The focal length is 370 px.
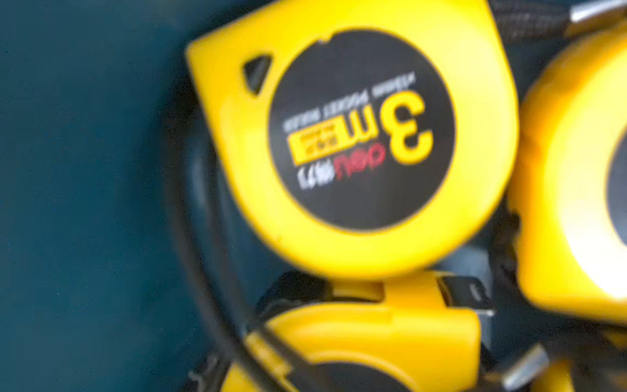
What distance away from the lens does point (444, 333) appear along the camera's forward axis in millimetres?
73

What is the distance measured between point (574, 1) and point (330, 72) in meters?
0.06

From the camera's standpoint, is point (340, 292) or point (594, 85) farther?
point (340, 292)

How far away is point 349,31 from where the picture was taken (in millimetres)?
60

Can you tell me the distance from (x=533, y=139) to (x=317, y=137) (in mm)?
38

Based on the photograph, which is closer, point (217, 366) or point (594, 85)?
point (594, 85)

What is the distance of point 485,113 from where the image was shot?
59 millimetres

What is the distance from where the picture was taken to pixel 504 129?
0.195 feet

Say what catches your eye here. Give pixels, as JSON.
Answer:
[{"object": "black strap", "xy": [186, 246]}]

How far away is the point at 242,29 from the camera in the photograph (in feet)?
0.21

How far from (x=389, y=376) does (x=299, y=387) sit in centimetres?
1.7

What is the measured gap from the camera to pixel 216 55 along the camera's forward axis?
66 millimetres

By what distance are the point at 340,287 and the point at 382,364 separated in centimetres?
1.5

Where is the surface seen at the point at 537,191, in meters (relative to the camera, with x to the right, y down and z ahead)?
(0.039, -0.001, 0.063)

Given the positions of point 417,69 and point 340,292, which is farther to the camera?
point 340,292

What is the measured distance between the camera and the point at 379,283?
0.263 ft

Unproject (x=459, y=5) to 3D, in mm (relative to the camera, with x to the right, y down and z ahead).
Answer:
(24, -29, 56)

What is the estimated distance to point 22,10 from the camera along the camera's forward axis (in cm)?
4.6
